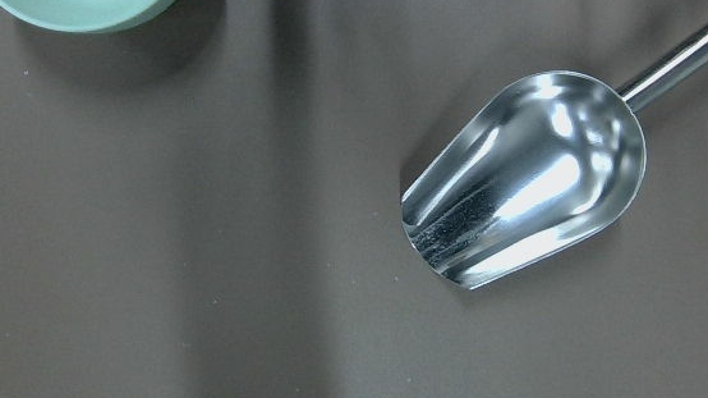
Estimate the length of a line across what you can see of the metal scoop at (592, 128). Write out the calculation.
Physical size ≈ 8.4 cm
Opposite edges: (564, 72), (629, 202)
Size in pixels = √((629 − 564)² + (202 − 72)²) = 145 px
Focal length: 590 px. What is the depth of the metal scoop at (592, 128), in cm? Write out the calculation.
Depth = focal length × physical size / size in pixels = 590 × 8.4 / 145 = 34.2 cm
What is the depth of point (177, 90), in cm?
37.9
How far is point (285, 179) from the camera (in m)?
0.376
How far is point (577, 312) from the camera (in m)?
0.373
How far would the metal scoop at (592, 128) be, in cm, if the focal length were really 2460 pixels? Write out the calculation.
Depth = focal length × physical size / size in pixels = 2460 × 8.4 / 145 = 142.5 cm
